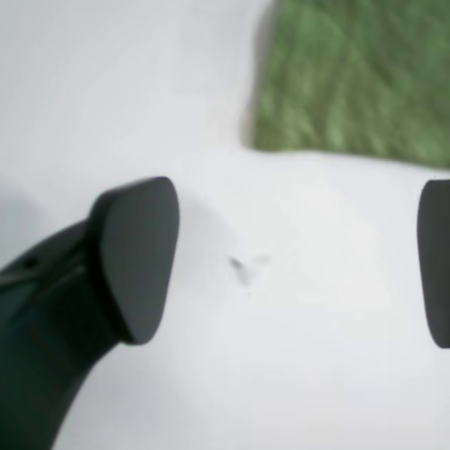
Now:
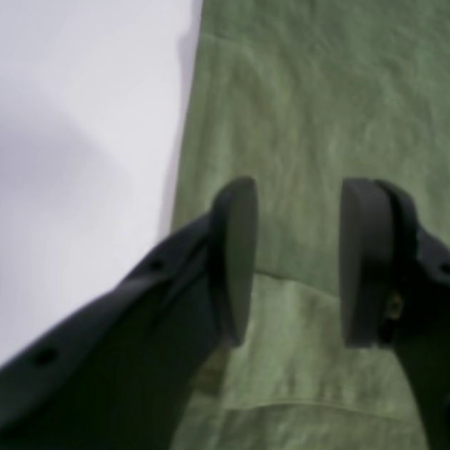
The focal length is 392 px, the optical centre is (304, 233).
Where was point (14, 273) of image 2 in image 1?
out of view
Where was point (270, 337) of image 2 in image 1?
out of view
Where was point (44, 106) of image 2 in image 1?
out of view
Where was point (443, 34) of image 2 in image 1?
out of view
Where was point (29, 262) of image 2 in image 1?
out of view
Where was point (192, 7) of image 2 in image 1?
out of view
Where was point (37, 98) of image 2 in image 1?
out of view
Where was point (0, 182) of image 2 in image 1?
out of view
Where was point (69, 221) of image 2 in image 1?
out of view
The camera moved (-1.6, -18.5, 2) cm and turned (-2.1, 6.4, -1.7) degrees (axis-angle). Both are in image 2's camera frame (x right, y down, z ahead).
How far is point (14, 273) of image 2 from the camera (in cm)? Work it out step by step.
Match in image 1: out of view, so can't triangulate
Estimated depth ≈ 17.3 cm
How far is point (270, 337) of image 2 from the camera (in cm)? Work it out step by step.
Match in image 1: out of view, so can't triangulate
Estimated depth ≈ 18.3 cm
